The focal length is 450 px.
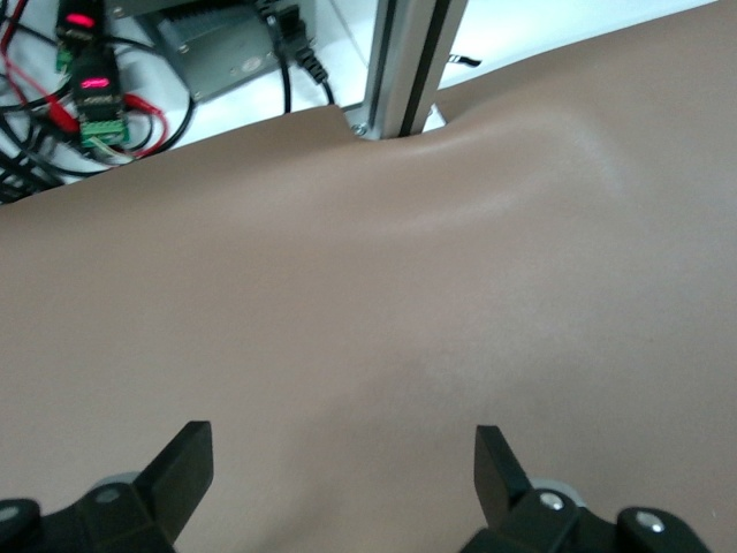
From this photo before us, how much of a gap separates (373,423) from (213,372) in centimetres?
10.8

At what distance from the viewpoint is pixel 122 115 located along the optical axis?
1.092 ft

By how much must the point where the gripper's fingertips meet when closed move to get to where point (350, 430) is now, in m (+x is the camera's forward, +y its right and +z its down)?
(0.120, -0.003, 0.033)

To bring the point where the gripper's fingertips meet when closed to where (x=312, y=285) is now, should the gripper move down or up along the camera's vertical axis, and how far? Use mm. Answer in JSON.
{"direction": "up", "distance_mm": 60}

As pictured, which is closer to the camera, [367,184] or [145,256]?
[145,256]

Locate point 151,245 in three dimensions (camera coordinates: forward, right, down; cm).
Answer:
(31.0, -15.4, -2.5)

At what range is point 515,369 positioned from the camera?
31.1cm

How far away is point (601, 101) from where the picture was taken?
0.403 m

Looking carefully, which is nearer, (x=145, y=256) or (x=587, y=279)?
(x=145, y=256)

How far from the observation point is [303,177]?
1.111 feet

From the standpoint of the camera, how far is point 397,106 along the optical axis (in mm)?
317

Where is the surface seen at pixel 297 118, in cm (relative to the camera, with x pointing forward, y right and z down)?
(35.3, -5.9, -12.9)

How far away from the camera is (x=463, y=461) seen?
286 mm

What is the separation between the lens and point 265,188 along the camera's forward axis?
0.333 meters

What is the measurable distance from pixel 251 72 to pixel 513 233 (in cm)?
25.7

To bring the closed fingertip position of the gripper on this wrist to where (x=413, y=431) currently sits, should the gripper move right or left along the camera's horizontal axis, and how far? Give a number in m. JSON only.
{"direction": "right", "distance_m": 0.037}

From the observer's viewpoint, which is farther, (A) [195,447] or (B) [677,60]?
(B) [677,60]

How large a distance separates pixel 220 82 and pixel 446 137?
19.2cm

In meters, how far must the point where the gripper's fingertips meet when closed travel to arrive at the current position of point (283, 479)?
0.129

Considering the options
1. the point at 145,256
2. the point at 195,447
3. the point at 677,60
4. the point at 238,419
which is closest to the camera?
the point at 195,447

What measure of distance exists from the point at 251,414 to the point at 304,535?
0.078 metres

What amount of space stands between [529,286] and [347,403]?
160 millimetres

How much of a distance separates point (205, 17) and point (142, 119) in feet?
0.304

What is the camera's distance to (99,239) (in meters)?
0.307

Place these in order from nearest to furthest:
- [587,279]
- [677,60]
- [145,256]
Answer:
[145,256], [587,279], [677,60]

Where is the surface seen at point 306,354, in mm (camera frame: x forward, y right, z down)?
(297, -43, 48)

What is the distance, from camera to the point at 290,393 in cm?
28.8
